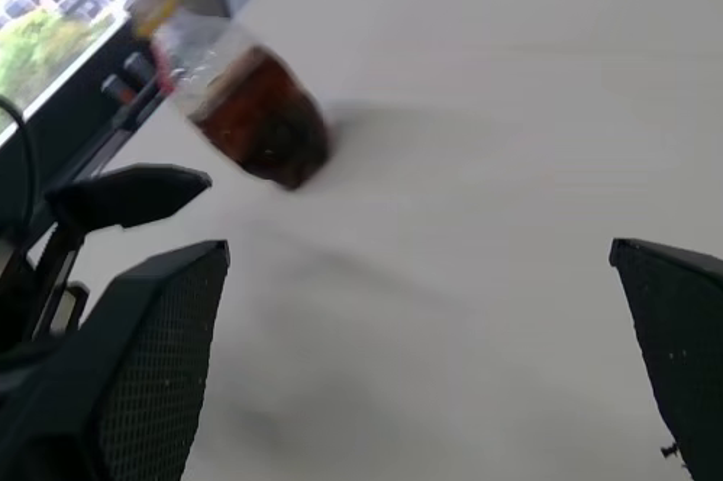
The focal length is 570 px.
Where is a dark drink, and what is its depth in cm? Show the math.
Position in the image: (261, 125)
Edge pixels: (189, 120), (263, 46)
Size in the image = √((263 - 189)² + (120 - 46)²) = 105 px
True size ≈ 6.4 cm
Distance = focal length × true size / size in the image = 570 × 6.4 / 105 = 34.7 cm
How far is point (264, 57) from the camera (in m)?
0.351
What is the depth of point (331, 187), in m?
0.378
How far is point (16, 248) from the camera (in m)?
0.216
